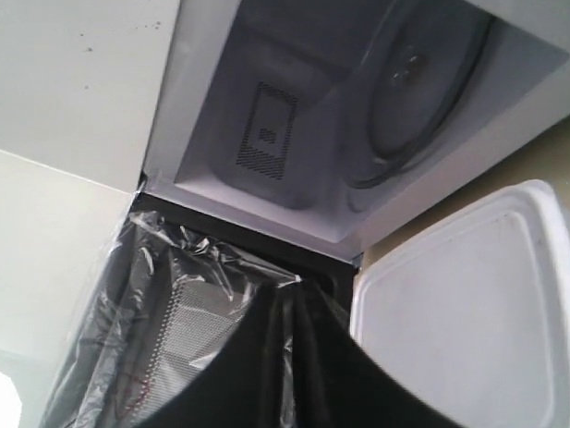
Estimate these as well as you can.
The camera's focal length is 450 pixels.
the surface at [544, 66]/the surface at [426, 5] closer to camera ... The surface at [544, 66].
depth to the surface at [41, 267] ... 92.1 centimeters.
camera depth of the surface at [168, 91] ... 31.9 centimeters.
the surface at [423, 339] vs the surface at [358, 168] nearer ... The surface at [423, 339].
